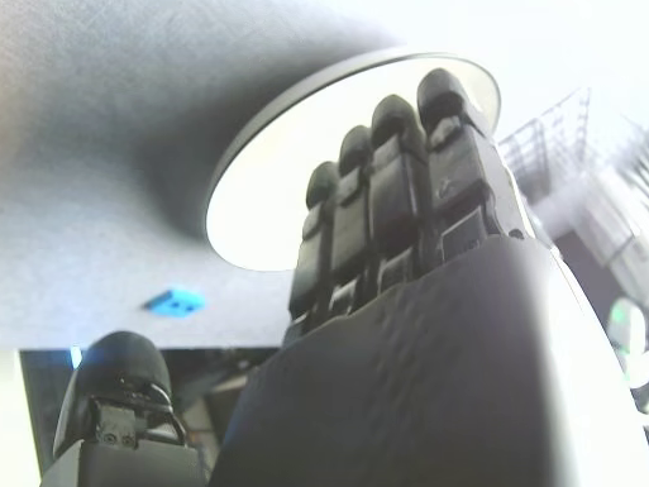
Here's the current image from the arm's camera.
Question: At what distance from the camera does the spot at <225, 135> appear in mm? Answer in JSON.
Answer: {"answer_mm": 215}

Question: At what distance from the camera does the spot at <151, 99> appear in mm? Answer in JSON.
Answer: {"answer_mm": 177}

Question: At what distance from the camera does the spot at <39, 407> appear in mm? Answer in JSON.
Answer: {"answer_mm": 506}

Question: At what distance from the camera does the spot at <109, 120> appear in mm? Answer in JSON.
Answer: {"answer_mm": 177}

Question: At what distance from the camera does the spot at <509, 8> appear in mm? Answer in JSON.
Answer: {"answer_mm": 228}

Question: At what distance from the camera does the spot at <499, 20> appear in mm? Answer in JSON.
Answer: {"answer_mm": 233}

